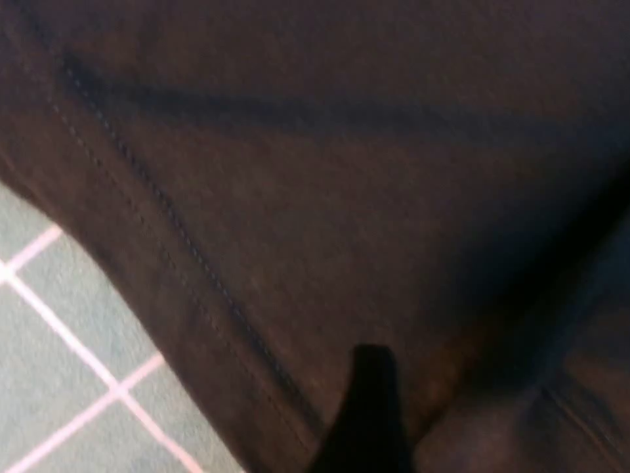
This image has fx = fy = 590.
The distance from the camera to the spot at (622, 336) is 15.1 centimeters.
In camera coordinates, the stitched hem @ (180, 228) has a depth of 13.7 centimeters.
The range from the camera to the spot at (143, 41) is 12.8 centimeters.
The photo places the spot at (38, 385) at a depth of 14.5 centimeters.
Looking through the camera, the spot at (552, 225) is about 14.2 centimeters away.
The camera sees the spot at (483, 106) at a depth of 13.5 centimeters.
